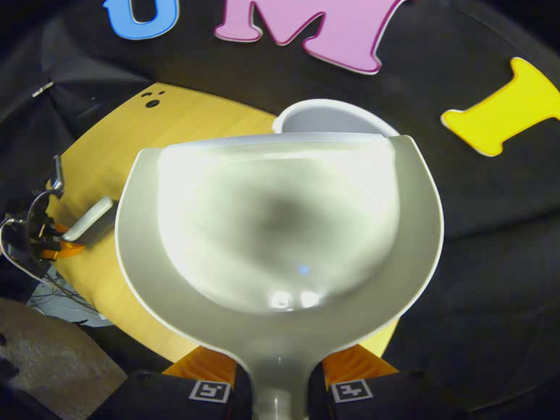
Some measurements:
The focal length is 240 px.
1. I'm checking: the dustpan at 278,226 further than 70 mm from the camera?
yes
2. What's the depth to point 267,321? Answer in mm. Answer in a sentence.
Point 267,321 sits about 126 mm away.
3. Who's closer to the camera, point 303,282 or point 329,93? Answer in a sentence.
Point 303,282 is closest.
4. Find the distance between point 395,289 and the dustpan at 278,226. Answer in mm. Tell me briefly.
Roughly 91 mm.
5. So how far away from us is point 225,293 in this picture? Answer in mm. Answer in a sentence.
I'd say 141 mm.
6. Who's farther from the camera here, point 395,289 or point 115,276? Tell me briefly.
Farther: point 115,276
7. What is the depth value of point 130,111? Answer in mm. Tell me briefly.
621 mm.
